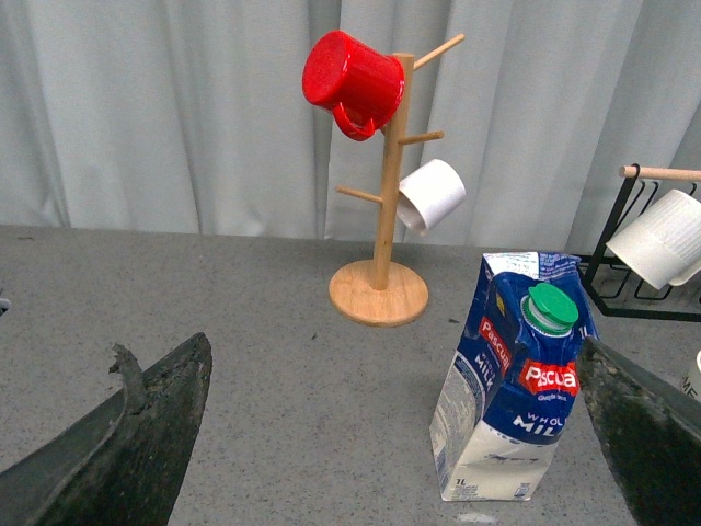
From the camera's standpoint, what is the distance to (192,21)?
1.752 ft

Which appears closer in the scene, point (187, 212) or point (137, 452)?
point (137, 452)

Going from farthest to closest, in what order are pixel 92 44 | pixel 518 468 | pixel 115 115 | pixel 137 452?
pixel 115 115
pixel 92 44
pixel 518 468
pixel 137 452

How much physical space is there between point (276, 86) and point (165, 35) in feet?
0.483

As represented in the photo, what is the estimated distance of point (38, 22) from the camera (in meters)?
0.523

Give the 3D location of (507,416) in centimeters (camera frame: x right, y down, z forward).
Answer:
(10.0, 9.3, 27.6)

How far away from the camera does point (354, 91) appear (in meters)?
0.377

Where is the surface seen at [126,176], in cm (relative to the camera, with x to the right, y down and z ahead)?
(-32.6, -13.6, 63.6)

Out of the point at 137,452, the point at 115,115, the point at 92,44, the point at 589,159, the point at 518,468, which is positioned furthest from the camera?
the point at 589,159

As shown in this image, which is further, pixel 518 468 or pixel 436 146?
pixel 436 146

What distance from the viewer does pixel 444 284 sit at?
2.004 ft

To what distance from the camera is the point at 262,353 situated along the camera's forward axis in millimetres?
483

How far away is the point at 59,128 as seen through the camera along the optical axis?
0.594 meters

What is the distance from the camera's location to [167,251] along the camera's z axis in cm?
63.8

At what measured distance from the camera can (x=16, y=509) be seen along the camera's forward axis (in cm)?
5.5

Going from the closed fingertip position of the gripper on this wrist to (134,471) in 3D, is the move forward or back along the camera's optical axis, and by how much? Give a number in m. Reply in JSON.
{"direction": "back", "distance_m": 0.031}

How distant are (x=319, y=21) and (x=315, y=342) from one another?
0.394 m

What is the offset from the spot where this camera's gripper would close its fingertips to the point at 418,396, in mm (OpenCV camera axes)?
(62, 107, 344)

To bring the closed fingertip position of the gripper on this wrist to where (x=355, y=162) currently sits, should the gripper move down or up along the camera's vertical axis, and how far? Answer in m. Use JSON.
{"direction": "up", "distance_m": 0.170}

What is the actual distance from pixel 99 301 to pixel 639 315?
2.276 feet

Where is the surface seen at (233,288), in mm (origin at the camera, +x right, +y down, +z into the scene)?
(-152, 24, 576)

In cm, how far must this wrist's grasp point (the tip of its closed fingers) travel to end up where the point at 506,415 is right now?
20.9

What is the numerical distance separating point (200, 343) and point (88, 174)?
0.662 meters

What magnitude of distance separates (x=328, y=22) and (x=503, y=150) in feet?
0.965

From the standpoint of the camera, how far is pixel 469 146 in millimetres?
604

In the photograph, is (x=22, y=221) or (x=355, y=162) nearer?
(x=355, y=162)

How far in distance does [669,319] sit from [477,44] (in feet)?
1.435
